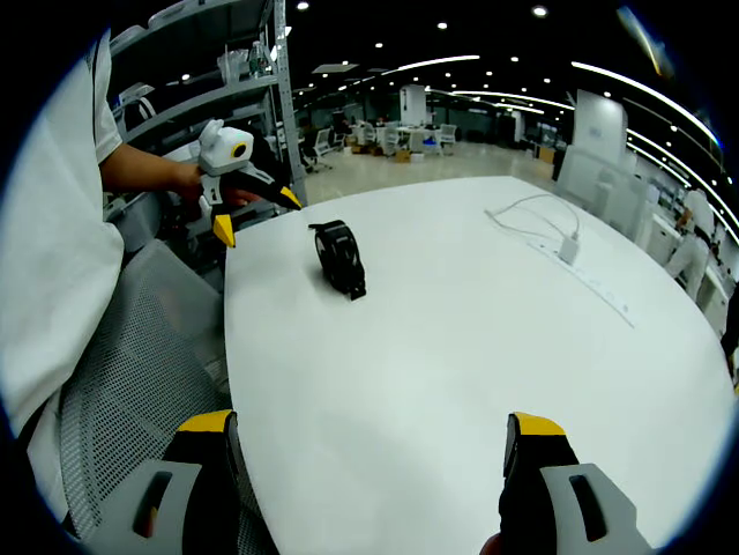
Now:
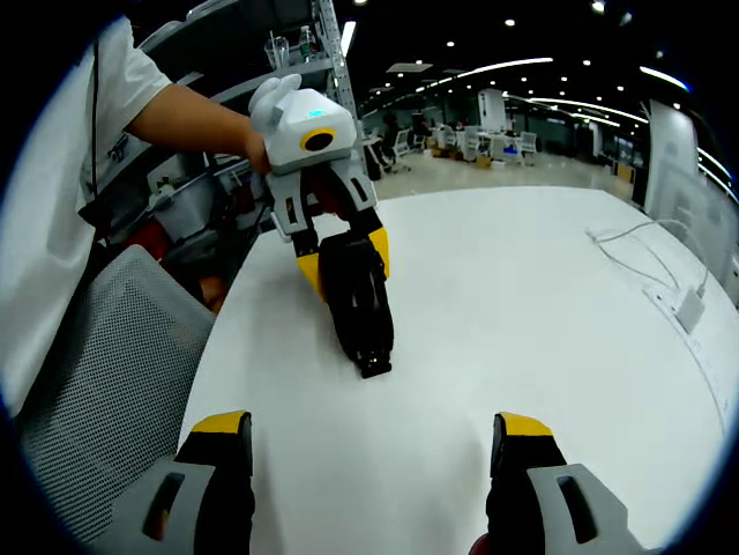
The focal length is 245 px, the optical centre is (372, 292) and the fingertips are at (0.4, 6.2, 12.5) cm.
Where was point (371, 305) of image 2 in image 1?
[353, 258]
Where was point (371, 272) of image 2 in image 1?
[351, 240]
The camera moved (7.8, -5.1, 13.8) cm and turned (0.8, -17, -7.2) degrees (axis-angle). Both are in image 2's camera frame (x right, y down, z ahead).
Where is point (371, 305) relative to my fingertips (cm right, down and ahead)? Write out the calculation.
Match in image 1: (353, 258)
Lens distortion: small
With the camera's turn undone = (353, 258) rotated by (-0.8, 17, 7.2) degrees = (431, 263)
Parallax in x = 431 - 371 = 60 px
Pixels from centre = 431 - 372 = 59 px
Depth = (focal length * move right - pixels from centre * move ahead) / parallax = (245 * 7.8 - 59 * 13.8) / 60 = (1911 - 814.2) / 60 = 1096.8 / 60 = 18.3 cm
Right of the camera = (x - centre x) * depth / focal length = (371 - 372) * 18.3 / 245 = -0.1 cm
Down from the camera = (y - centre y) * depth / focal length = (305 - 292) * 18.3 / 245 = 1.0 cm
Offset = (right, down, depth) - fingertips = (-0.1, 1.0, 18.3) - (0.4, 6.2, 12.5) = (-0.5, -5.2, 5.8) cm
Between the fingers? no
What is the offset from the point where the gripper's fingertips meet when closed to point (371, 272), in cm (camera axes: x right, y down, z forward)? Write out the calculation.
Match in image 1: (351, 240)
Lens distortion: small
With the camera's turn undone = (351, 240) rotated by (-0.8, 17, 7.2) degrees = (431, 245)
Parallax in x = 431 - 371 = 60 px
Pixels from centre = 431 - 372 = 59 px
Depth = (focal length * move right - pixels from centre * move ahead) / parallax = (245 * 7.8 - 59 * 13.8) / 60 = (1911 - 814.2) / 60 = 1096.8 / 60 = 18.3 cm
Right of the camera = (x - centre x) * depth / focal length = (371 - 372) * 18.3 / 245 = -0.1 cm
Down from the camera = (y - centre y) * depth / focal length = (272 - 292) * 18.3 / 245 = -1.5 cm
Offset = (right, down, depth) - fingertips = (-0.1, -1.5, 18.3) - (0.4, 6.2, 12.5) = (-0.5, -7.7, 5.8) cm
Between the fingers? no
